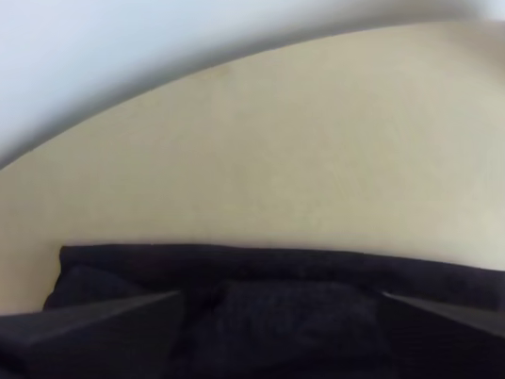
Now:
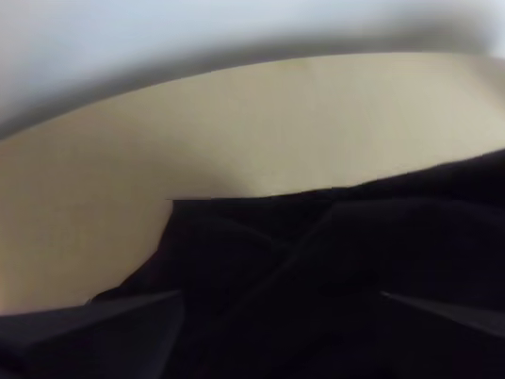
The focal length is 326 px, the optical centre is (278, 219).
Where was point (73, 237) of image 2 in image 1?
[11, 289]
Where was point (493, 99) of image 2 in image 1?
[477, 70]
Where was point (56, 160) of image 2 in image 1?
[0, 214]
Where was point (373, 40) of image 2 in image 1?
[332, 29]
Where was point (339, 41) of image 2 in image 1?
[291, 39]
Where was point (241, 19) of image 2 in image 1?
[170, 36]
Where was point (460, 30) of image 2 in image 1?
[436, 1]
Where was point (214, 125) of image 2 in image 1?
[124, 162]
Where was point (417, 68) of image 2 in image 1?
[370, 48]
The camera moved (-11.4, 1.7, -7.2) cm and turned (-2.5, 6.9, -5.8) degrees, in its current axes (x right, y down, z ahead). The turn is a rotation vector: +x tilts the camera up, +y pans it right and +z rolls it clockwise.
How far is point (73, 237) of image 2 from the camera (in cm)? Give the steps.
Same point in image 1: (11, 289)
Lens distortion: too large to triangulate
Estimated depth ≈ 30.8 cm
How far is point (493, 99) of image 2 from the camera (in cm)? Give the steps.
Same point in image 1: (477, 70)
Lens distortion: too large to triangulate
Estimated depth ≈ 40.0 cm
